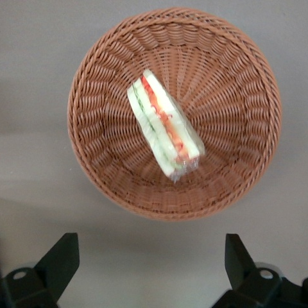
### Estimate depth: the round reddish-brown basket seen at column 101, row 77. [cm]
Around 35.2 centimeters.

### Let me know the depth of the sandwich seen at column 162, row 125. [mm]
Around 298 millimeters.

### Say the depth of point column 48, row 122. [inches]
Around 16.2 inches.

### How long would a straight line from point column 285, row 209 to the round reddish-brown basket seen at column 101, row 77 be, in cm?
About 37.5 centimeters, straight-line.

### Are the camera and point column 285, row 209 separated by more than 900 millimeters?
Nope

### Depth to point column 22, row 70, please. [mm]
390 millimeters from the camera.

